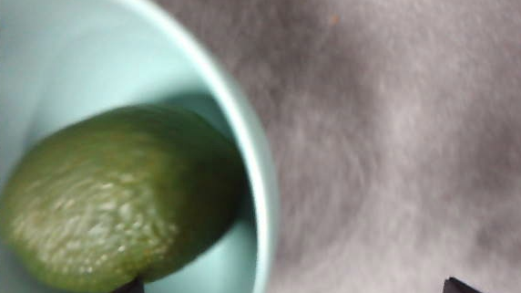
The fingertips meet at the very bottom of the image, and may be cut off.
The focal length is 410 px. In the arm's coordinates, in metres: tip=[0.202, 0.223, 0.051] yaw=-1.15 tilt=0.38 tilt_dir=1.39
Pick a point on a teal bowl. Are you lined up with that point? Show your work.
Teal bowl: pixel (86, 47)
Spot straight below the gripper: (320, 261)
Gap right in the picture: about -0.067 m
Gap up in the picture: about 0.071 m
Picture right, in the arm's axes = (cos(yaw), sin(yaw)) = (cos(-1.15), sin(-1.15)) = (0.408, -0.913)
Picture up, in the arm's axes = (-sin(yaw), cos(yaw)) = (0.913, 0.408)
Move = gap right * picture right + gap up * picture up = -0.067 * (0.408, -0.913) + 0.071 * (0.913, 0.408) = (0.037, 0.090) m
New position = tip + move = (0.202, 0.223) + (0.037, 0.090) = (0.239, 0.313) m
Distance to move = sqrt(0.037^2 + 0.090^2) = 0.097 m
Lined up (within 0.02 m)? 0.097 >= 0.02, so no
